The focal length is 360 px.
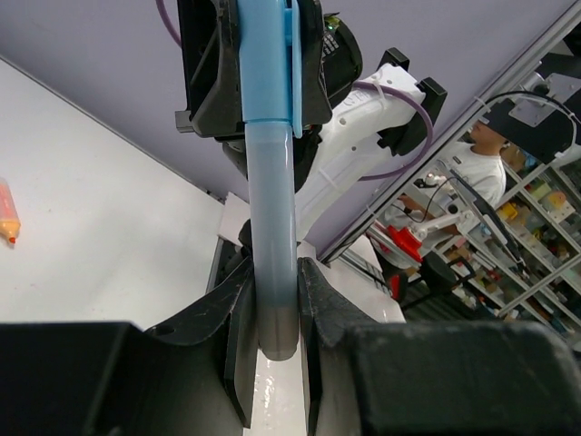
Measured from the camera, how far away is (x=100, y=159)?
0.613 metres

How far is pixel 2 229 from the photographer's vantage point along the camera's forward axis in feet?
1.284

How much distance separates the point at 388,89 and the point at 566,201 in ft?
15.301

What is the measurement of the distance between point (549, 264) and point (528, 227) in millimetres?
510

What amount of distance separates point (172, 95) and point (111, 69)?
0.125m

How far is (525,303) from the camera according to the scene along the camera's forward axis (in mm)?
4316

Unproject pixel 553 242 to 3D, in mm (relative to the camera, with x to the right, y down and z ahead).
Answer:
(3112, 224, 4200)

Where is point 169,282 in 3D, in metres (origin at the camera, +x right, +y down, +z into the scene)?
(-0.180, 0.087, 0.517)

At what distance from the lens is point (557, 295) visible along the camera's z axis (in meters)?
4.251

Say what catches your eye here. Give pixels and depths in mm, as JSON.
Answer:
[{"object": "small orange stick", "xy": [7, 211], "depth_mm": 406}]

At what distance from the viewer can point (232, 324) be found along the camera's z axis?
0.081 meters

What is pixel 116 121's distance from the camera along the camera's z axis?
748mm

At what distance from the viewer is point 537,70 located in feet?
2.388

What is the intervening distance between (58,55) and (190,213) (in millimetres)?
398

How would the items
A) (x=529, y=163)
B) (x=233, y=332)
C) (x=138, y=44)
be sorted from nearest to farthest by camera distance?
1. (x=233, y=332)
2. (x=138, y=44)
3. (x=529, y=163)

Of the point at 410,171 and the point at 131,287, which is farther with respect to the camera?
the point at 410,171

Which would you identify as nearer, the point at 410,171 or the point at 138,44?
the point at 138,44

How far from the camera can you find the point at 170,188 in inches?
27.45
